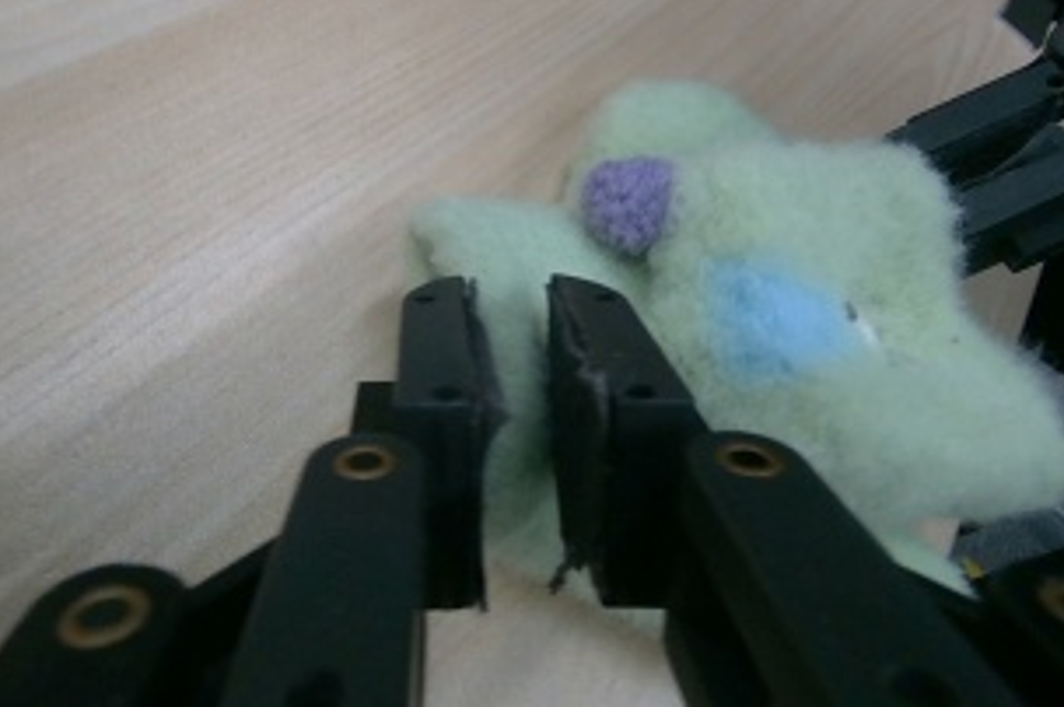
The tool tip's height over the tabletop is 3 cm.
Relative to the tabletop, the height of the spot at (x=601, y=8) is 0 cm.
